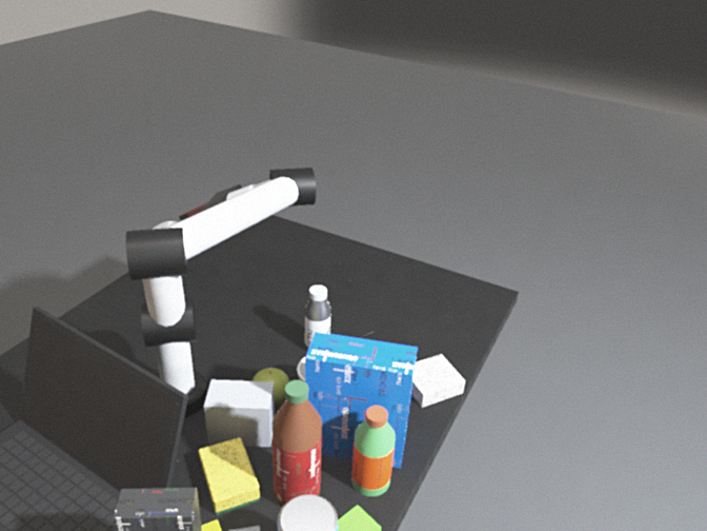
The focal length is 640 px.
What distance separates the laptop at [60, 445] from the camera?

98 centimeters.

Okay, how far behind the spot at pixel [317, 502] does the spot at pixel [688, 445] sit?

117 centimeters.

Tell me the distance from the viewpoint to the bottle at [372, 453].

89 centimeters.

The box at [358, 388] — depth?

91 centimeters.

